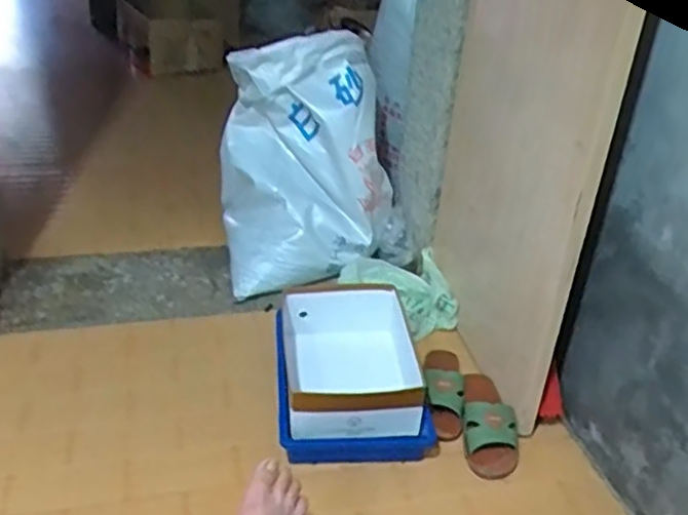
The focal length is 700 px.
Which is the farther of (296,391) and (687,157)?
(296,391)

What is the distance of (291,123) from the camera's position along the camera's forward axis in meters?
1.456

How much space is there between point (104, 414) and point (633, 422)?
0.842 m

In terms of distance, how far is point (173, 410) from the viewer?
118.8 centimetres

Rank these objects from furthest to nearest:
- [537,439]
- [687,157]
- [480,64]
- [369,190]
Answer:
[369,190] > [480,64] > [537,439] > [687,157]

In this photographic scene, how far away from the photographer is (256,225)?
1.488 meters

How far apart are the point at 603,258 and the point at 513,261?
15.8cm

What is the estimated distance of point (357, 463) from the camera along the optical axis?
3.631ft

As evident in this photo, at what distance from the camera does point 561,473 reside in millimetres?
1121

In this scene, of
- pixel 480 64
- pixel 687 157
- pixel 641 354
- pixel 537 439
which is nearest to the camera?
pixel 687 157

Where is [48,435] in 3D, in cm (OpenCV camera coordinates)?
(-45.9, 27.7, 109.6)

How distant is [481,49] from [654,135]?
41.3cm

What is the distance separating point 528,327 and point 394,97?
29.09 inches

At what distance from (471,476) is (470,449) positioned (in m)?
0.041

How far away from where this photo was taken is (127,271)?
154.7 cm

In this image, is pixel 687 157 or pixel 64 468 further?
pixel 64 468

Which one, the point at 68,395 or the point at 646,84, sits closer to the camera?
the point at 646,84

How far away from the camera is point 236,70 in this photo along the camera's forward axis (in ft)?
4.838

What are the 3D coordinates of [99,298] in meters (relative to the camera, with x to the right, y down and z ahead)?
(-0.511, 0.085, 1.471)

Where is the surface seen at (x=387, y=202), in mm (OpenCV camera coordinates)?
(97, -122, 1565)

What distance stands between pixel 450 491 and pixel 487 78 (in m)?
0.713

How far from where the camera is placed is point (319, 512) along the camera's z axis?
41.94 inches

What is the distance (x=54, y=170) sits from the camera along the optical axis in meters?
1.871
